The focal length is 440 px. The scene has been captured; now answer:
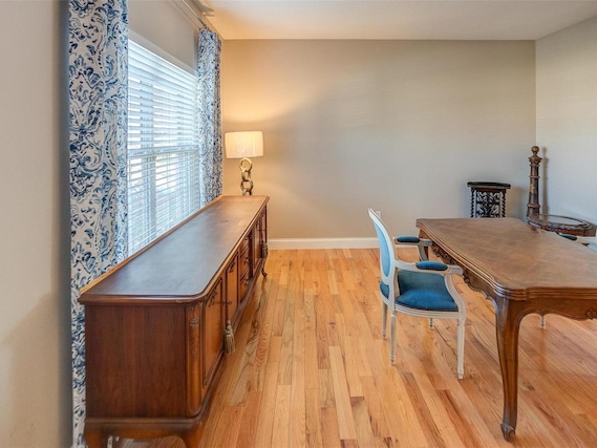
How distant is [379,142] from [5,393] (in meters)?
4.83

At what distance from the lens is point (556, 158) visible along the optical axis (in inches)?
207

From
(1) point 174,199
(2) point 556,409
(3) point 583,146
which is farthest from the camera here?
(3) point 583,146

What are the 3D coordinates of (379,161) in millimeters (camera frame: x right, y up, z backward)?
(1008, 786, -5571)

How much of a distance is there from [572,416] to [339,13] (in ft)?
12.1

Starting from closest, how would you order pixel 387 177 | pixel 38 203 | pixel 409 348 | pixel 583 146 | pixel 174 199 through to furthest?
pixel 38 203
pixel 409 348
pixel 174 199
pixel 583 146
pixel 387 177

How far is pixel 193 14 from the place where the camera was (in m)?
3.84

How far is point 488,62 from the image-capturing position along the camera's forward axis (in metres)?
5.47

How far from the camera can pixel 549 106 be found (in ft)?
17.5

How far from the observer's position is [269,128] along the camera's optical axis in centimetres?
545

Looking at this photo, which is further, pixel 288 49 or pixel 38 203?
pixel 288 49

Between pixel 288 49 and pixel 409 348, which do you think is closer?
pixel 409 348

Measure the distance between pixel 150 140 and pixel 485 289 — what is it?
2.26 meters

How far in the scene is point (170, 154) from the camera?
11.4 ft

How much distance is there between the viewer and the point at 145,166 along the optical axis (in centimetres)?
293

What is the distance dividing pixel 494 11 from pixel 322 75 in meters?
1.96

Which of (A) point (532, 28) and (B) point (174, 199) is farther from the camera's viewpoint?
(A) point (532, 28)

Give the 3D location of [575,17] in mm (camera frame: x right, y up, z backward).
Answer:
(2791, 2084, -4528)

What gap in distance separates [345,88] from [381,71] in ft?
1.56

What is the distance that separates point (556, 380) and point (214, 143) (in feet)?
11.1

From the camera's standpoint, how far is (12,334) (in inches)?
57.1

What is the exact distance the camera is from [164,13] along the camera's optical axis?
323cm

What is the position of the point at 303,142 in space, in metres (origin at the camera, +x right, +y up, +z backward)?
(0.06, 1.01, -5.49)
